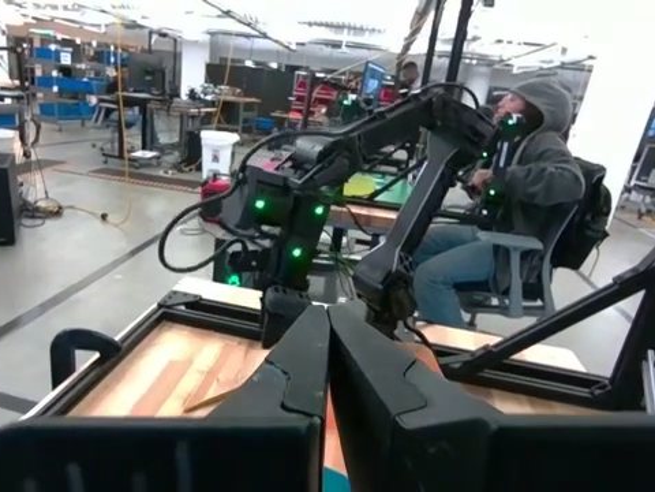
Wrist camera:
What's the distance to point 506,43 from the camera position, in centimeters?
474 centimeters
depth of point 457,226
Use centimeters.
214 centimeters
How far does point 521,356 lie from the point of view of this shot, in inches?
31 inches
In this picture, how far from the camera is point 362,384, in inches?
3 inches
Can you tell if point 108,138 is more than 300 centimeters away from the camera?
Yes
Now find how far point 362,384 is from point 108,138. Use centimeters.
651 centimeters
